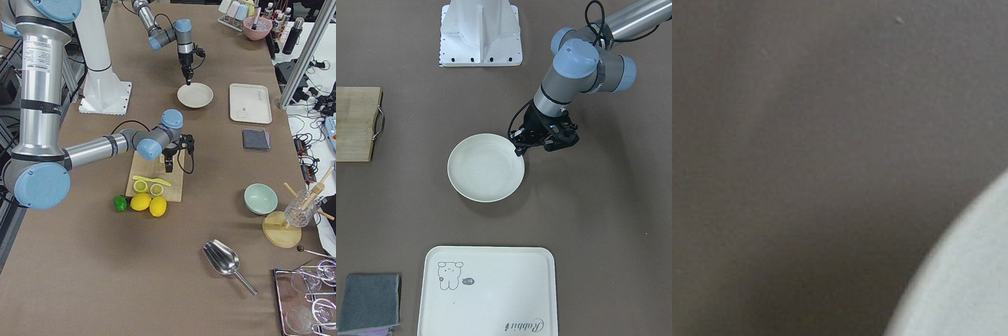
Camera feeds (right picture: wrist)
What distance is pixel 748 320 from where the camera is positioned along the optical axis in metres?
0.191

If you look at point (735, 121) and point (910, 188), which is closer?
point (735, 121)

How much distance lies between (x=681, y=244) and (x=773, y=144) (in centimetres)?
3.9

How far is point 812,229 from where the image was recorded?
0.651 ft

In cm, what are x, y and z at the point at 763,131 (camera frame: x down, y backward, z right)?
(-1.1, -19.4, -2.2)

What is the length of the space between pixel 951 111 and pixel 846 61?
3.9 cm

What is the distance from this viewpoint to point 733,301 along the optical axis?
0.189 metres

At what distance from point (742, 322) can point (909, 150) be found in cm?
7.4

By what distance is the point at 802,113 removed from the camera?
198 millimetres

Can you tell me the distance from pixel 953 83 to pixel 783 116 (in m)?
0.059

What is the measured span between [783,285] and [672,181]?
0.147 ft

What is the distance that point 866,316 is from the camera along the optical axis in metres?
0.205

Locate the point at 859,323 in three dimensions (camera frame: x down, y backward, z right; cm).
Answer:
(4.8, -20.4, 0.6)

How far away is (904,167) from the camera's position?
210 millimetres

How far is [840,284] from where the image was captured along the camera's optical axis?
0.662 ft

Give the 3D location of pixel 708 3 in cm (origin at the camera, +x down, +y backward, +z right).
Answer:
(-4.7, -18.9, -3.8)

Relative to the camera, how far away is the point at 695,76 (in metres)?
0.187

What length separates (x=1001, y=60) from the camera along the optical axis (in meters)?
0.224
